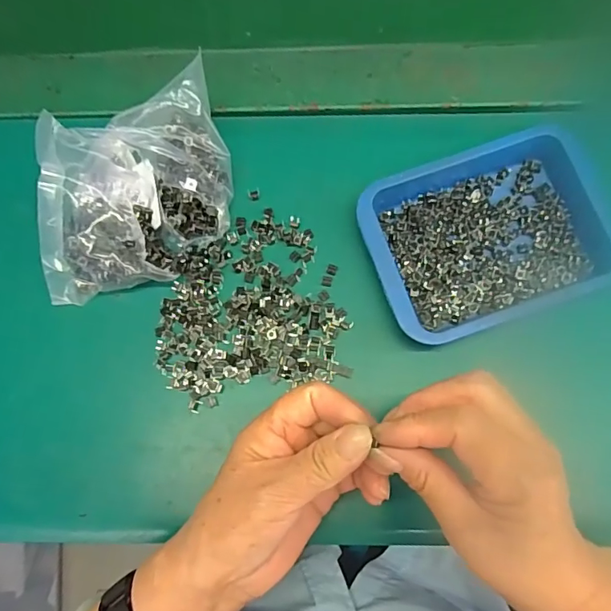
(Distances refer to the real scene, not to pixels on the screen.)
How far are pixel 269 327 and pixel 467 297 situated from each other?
134mm

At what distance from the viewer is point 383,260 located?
32.5 centimetres

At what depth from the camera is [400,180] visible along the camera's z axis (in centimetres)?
34.2

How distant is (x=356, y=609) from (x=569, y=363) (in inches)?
9.63

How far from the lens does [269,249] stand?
0.354 m

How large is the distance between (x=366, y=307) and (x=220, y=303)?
0.329ft

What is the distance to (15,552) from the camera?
0.862 meters

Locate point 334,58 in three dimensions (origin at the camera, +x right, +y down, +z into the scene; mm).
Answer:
(22, -178, 392)

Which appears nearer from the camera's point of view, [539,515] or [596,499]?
[539,515]

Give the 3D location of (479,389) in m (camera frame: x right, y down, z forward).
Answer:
(0.079, 0.039, 0.216)

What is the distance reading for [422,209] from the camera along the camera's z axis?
0.351 metres

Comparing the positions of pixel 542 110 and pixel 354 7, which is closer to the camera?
pixel 542 110

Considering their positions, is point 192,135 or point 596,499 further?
point 192,135

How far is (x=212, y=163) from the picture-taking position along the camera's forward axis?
0.358 meters

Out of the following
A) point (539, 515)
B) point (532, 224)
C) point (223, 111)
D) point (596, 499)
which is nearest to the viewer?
point (539, 515)

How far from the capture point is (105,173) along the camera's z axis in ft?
1.160

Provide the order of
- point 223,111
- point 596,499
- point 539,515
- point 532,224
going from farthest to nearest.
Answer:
point 223,111, point 532,224, point 596,499, point 539,515

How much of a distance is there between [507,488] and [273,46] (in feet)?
1.193

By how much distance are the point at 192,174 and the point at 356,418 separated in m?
0.205

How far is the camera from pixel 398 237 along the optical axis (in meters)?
0.346

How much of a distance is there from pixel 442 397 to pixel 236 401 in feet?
0.503

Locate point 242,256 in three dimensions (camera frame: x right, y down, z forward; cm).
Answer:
(-4.3, -3.1, 35.2)

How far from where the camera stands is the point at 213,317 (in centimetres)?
33.8
